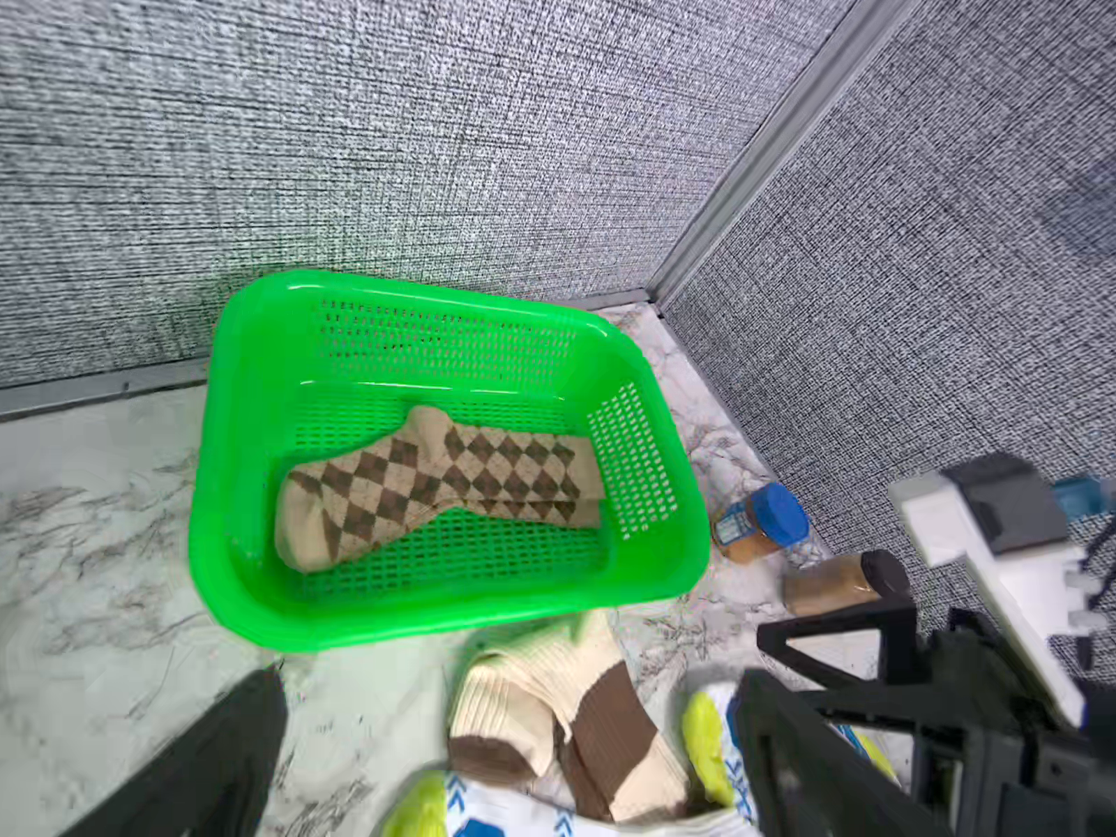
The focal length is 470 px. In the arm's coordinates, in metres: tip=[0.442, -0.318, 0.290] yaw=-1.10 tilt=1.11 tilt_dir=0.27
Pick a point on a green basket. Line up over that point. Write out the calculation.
Green basket: at (335, 350)
Going straight down, the gripper lands at: (343, 748)
Offset right in the picture ≈ -0.063 m
Offset up in the picture ≈ 0.272 m
Picture right, in the arm's axes = (cos(yaw), sin(yaw)) = (cos(-1.10), sin(-1.10)) = (0.454, -0.891)
Picture up, in the arm's axes = (-sin(yaw), cos(yaw)) = (0.891, 0.454)
Move = offset right × picture right + offset up × picture up = -0.063 × (0.454, -0.891) + 0.272 × (0.891, 0.454) = (0.214, 0.180) m
New position = tip + move = (0.442, -0.318) + (0.214, 0.180) = (0.656, -0.138) m
Length of the move = √(0.214² + 0.180²) = 0.280 m
Already lined up (within 0.02 m)? 0.280 ≥ 0.02, so no
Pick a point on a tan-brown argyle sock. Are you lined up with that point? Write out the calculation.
Tan-brown argyle sock: at (353, 501)
Going straight down, the gripper lands at: (343, 748)
Offset right in the picture ≈ -0.023 m, ignoring height (the point only appears right of the landing spot because of the viewpoint)
Offset up in the picture ≈ 0.152 m
Picture right, in the arm's axes = (cos(yaw), sin(yaw)) = (cos(-1.10), sin(-1.10)) = (0.454, -0.891)
Picture up, in the arm's axes = (-sin(yaw), cos(yaw)) = (0.891, 0.454)
Move = offset right × picture right + offset up × picture up = -0.023 × (0.454, -0.891) + 0.152 × (0.891, 0.454) = (0.125, 0.090) m
New position = tip + move = (0.442, -0.318) + (0.125, 0.090) = (0.567, -0.228) m
Length of the move = √(0.125² + 0.090²) = 0.154 m
Lined up (within 0.02 m)? 0.154 ≥ 0.02, so no
